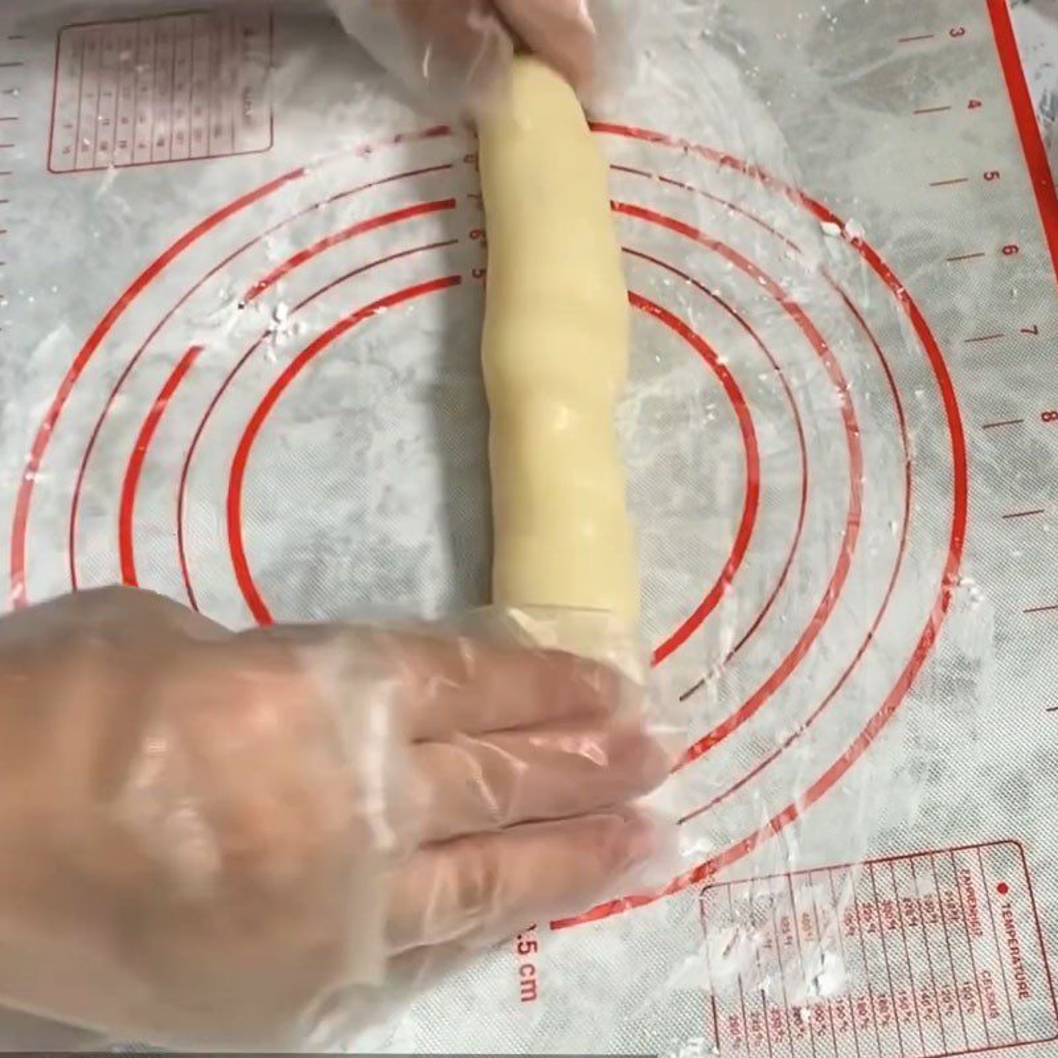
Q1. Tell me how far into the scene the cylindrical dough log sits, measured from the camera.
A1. The depth is 0.490 m.

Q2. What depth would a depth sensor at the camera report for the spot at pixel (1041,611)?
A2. I'd estimate 0.473 m.

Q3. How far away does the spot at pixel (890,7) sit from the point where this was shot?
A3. It's 0.559 m away.

